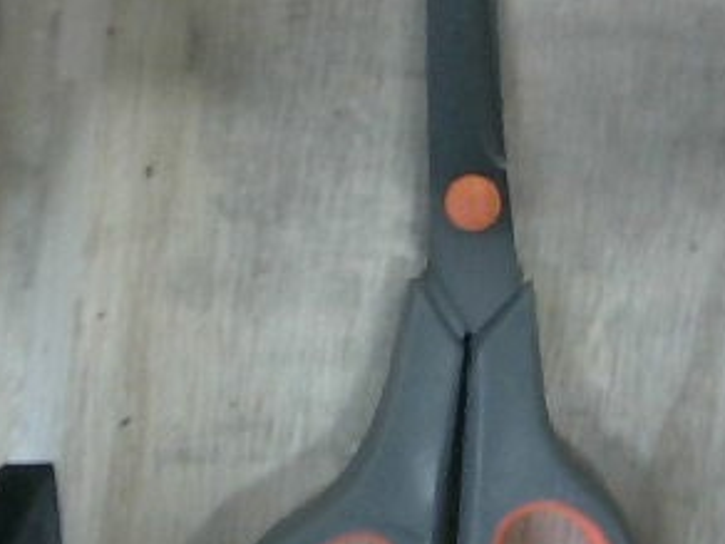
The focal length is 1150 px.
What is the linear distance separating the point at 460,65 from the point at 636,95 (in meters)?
0.039

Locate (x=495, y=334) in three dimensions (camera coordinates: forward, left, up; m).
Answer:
(0.232, -0.026, -0.012)

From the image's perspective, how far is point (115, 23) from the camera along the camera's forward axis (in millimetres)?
218

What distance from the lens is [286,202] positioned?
23.2 centimetres

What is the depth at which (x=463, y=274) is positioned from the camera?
23.1 cm

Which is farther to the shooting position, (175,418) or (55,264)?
(175,418)

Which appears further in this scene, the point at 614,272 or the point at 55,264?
the point at 614,272

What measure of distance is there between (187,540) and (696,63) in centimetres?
14.4

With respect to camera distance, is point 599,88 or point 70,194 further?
point 599,88

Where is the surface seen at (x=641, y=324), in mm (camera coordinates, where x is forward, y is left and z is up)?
(245, -58, -11)

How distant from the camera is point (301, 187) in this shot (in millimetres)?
231

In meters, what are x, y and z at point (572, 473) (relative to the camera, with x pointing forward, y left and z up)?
(0.239, -0.042, -0.040)

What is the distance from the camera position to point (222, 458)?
0.787 feet

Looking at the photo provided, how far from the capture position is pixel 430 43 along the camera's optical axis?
226mm

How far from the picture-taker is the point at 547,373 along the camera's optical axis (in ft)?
0.799

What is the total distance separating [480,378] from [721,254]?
0.059m

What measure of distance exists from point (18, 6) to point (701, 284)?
0.502ft

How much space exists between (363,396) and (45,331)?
0.069 meters

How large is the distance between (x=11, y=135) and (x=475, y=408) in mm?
111

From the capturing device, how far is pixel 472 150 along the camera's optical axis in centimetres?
22.8

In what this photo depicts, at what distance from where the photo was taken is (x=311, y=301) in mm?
236
